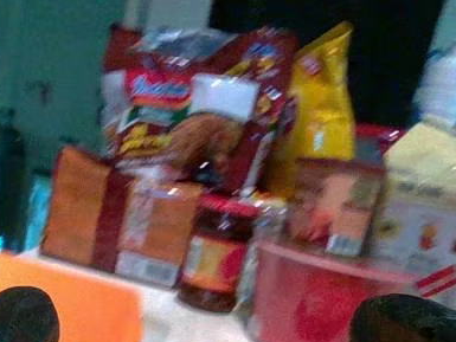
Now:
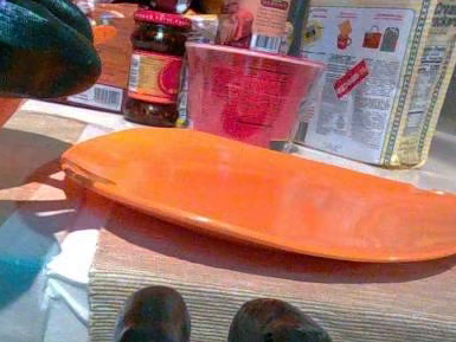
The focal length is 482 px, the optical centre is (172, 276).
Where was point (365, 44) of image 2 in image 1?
[455, 249]
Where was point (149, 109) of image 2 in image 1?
[207, 296]
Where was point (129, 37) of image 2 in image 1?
[189, 220]
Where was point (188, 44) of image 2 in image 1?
[259, 243]
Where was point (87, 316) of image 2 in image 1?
out of view
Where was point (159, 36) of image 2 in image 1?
[223, 225]
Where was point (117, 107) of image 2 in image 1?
[170, 283]
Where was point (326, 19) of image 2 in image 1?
[406, 217]
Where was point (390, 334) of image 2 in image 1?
out of view
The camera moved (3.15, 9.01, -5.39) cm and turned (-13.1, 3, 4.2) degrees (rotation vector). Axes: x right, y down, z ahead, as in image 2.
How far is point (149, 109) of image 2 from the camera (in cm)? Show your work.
Same point in image 1: (207, 296)
Lens distortion: small
Without the rotation = (207, 296) rotated by (13.1, -3, -4.2) degrees = (179, 183)
Disparity in y = 183 - 109 = 74 px
Pixels from centre = 183 - 276 = -93 px
Depth = (focal length * move down - pixels from centre * move ahead) / disparity = (482 * 9.01 - (-93) * (-5.39)) / 74 = (4342.82 - 501.27) / 74 = 3841.55 / 74 = 51.9 cm
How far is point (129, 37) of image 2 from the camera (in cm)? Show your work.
Same point in image 1: (189, 220)
Lens distortion: small
Without the rotation = (189, 220) rotated by (13.1, -3, -4.2) degrees = (155, 103)
Disparity in y = 103 - 37 = 66 px
Pixels from centre = 103 - 276 = -173 px
Depth = (focal length * move down - pixels from centre * move ahead) / disparity = (482 * 9.01 - (-173) * (-5.39)) / 66 = (4342.82 - 932.47) / 66 = 3410.35 / 66 = 51.7 cm
